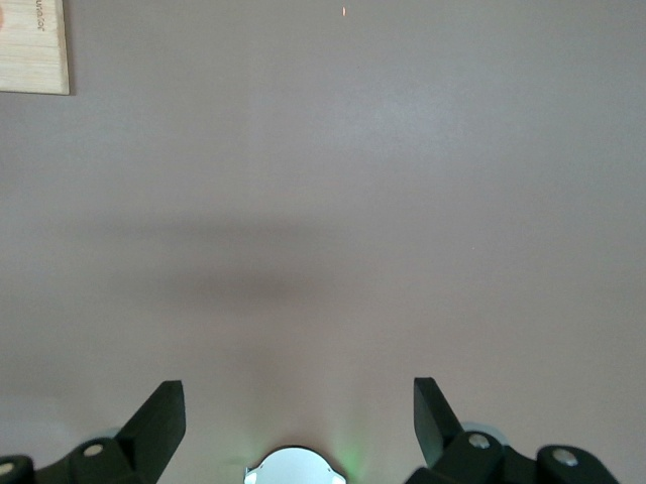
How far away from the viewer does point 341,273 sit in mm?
643

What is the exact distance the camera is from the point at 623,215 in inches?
24.12

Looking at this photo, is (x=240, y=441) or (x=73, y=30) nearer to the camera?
(x=73, y=30)

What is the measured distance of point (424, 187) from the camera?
61.0 cm

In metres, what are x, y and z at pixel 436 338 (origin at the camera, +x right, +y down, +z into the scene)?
(0.189, 0.162, 0.666)

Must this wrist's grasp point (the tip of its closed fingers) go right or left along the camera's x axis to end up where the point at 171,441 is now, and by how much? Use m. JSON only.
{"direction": "left", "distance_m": 0.044}

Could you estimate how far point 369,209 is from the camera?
0.62 m

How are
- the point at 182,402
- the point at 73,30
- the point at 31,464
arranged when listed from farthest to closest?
the point at 73,30, the point at 182,402, the point at 31,464

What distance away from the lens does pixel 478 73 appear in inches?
22.48

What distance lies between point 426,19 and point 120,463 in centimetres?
62.6

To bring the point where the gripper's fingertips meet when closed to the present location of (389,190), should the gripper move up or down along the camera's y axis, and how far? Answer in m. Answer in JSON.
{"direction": "up", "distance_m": 0.144}

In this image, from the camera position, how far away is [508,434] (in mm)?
704

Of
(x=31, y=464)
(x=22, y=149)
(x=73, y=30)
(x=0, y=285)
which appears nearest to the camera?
(x=31, y=464)

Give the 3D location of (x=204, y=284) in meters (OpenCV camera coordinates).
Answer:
(-0.202, 0.069, 0.652)

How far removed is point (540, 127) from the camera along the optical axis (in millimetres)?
587

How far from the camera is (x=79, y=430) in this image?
28.32 inches

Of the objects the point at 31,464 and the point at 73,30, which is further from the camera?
the point at 73,30

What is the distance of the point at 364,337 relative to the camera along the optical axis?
26.27 inches

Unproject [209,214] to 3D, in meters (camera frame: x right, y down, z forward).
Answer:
(-0.186, -0.047, 0.625)

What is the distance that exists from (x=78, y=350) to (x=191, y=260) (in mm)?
272

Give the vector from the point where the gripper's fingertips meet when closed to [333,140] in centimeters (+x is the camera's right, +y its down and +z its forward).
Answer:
(2.3, -21.7, 43.3)

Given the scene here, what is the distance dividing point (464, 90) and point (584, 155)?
21.4 centimetres

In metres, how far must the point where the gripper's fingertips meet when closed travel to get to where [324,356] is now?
0.53

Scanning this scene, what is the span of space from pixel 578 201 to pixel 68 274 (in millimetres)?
842

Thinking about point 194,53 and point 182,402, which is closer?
point 182,402

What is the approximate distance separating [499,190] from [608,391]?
1.372ft

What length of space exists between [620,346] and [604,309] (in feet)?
0.26
